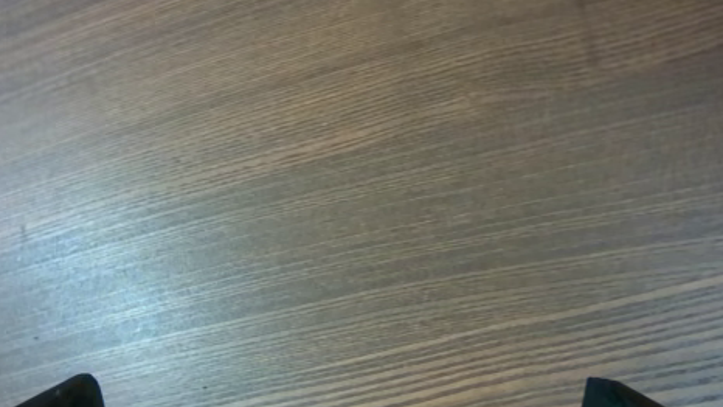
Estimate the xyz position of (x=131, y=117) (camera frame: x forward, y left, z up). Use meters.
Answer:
(0.329, 0.152, 0.057)

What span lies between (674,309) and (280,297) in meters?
0.21

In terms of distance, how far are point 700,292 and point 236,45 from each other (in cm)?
30.4

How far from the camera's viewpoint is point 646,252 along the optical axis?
27.0 centimetres

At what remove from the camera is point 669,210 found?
0.894 ft

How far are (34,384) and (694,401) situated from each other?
38.0 centimetres

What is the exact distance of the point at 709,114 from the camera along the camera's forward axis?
10.94 inches

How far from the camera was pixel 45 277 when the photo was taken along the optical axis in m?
0.32

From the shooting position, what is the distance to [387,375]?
0.913 ft

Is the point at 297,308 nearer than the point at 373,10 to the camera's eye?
Yes

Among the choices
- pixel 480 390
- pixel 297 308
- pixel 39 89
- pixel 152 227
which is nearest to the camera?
pixel 480 390

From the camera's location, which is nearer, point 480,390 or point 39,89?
point 480,390

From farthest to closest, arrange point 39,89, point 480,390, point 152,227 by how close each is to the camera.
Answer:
point 39,89 → point 152,227 → point 480,390

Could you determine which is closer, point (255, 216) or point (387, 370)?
point (387, 370)

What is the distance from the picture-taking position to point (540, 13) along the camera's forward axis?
301 millimetres

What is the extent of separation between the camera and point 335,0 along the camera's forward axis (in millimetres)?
321

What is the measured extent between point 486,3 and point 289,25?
0.12 m

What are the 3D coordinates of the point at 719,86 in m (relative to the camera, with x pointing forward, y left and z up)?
(0.280, -0.195, 0.064)

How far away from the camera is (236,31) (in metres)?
0.33

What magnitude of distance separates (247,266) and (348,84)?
0.414 feet

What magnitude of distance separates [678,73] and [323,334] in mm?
247

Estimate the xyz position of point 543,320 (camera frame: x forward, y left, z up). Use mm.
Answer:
(272, -98, -63)

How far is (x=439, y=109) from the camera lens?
0.984 feet
